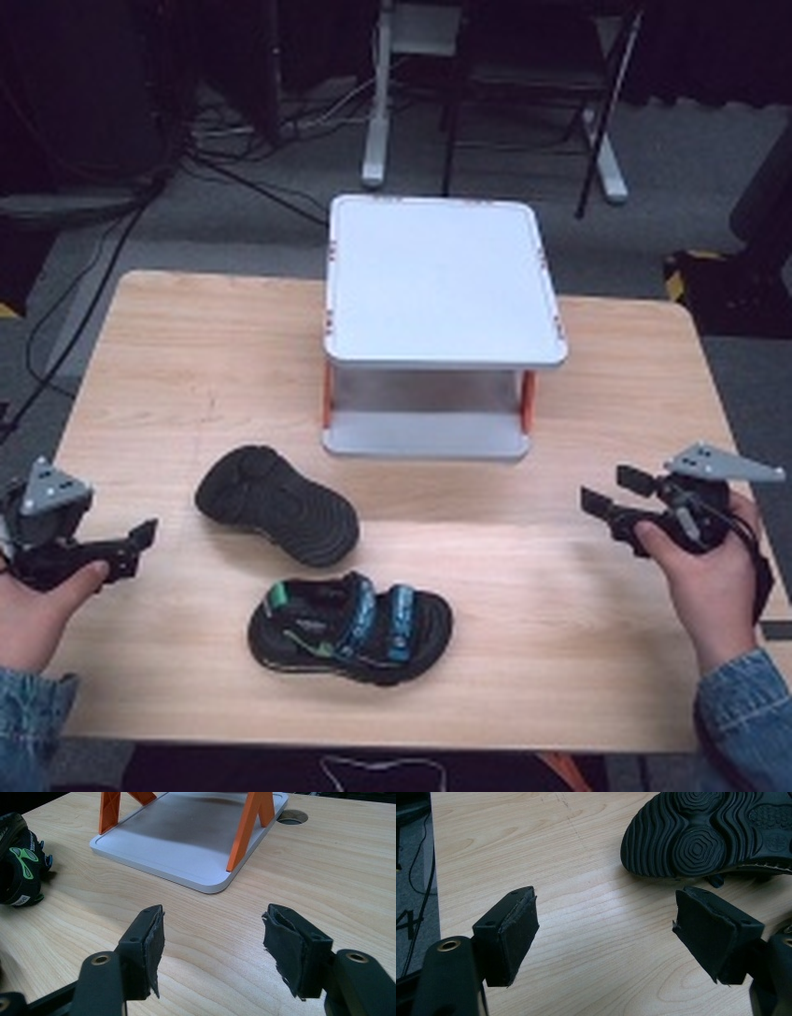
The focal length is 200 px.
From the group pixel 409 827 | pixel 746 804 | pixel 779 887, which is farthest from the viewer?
pixel 409 827

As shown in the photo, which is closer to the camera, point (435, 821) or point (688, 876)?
point (688, 876)

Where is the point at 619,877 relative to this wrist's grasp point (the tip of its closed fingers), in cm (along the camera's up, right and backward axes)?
(2.3, 2.0, -9.9)

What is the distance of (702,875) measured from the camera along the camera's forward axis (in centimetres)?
15.5

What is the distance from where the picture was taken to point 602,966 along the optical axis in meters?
0.163

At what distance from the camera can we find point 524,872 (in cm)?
20.7

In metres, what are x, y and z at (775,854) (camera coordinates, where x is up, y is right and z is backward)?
(0.035, 0.129, -0.143)

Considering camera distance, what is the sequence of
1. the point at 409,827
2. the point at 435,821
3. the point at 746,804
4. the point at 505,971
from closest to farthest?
the point at 505,971, the point at 746,804, the point at 435,821, the point at 409,827

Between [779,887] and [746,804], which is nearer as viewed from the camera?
[746,804]

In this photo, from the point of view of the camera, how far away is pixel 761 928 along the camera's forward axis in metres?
0.069

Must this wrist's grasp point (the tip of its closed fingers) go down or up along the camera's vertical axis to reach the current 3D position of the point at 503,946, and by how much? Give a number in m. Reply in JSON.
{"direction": "down", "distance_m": 0.020}

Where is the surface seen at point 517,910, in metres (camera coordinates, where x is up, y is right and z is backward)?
(-0.003, -0.033, -0.086)

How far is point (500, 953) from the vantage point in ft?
0.239

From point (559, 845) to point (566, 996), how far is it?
15.7cm

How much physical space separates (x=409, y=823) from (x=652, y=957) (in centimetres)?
160.0

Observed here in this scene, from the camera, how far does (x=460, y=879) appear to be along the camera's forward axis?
202 millimetres

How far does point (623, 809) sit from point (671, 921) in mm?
162

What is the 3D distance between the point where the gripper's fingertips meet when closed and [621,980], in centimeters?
8.4

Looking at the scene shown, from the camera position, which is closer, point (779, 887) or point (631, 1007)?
point (631, 1007)

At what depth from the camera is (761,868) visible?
156mm

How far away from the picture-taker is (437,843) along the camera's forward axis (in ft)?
0.737

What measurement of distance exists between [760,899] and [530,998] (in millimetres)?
228

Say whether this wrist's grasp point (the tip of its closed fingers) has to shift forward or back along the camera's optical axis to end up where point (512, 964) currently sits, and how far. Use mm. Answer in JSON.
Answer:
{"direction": "back", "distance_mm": 29}

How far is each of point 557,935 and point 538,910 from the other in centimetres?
3.2

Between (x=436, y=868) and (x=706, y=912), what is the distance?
0.249 metres

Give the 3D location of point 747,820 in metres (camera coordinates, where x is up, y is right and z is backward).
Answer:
(0.061, 0.112, -0.146)

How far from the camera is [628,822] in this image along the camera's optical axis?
0.249 metres
